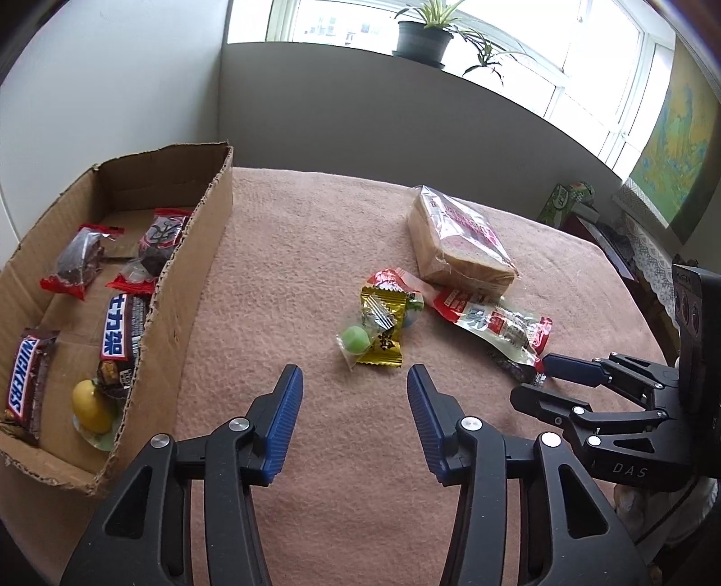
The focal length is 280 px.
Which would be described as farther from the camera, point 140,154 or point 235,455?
point 140,154

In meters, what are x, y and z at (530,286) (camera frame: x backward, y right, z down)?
(-0.249, 0.183, -0.013)

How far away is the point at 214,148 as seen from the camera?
0.19m

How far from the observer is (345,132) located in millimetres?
630

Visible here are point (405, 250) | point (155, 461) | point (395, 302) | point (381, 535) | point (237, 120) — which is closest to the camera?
point (155, 461)

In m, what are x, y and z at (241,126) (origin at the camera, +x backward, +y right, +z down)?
(-0.579, -0.298, -0.451)

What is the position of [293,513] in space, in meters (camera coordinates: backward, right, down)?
(-0.095, -0.028, 0.096)

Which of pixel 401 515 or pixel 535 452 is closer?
pixel 535 452

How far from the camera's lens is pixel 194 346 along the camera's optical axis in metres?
0.14

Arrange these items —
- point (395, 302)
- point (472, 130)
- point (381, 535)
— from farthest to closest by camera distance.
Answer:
1. point (472, 130)
2. point (395, 302)
3. point (381, 535)

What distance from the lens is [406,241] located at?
248 millimetres

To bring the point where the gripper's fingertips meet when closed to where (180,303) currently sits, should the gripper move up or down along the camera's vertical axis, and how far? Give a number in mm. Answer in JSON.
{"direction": "up", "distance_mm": 33}

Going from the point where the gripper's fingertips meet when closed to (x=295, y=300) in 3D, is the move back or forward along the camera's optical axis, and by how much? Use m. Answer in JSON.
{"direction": "forward", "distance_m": 0.048}

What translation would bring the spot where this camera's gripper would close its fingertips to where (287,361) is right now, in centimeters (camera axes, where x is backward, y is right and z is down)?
(-1.8, -3.7, -0.1)

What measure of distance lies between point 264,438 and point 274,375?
0.07 meters

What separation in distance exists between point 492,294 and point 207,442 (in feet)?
0.72

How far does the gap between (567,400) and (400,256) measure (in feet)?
0.56

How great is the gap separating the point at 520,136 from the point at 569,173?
0.942 feet

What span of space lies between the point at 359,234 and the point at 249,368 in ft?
0.50

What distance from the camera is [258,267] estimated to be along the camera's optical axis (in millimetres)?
191

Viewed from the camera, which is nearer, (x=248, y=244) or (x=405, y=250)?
(x=248, y=244)

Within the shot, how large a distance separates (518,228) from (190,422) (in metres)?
0.42

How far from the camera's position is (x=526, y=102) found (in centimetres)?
109.5

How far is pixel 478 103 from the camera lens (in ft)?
1.84

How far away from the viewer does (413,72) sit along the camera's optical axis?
0.51 m

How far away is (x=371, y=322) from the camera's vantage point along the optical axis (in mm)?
153

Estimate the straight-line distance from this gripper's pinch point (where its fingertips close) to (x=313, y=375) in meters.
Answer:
0.03
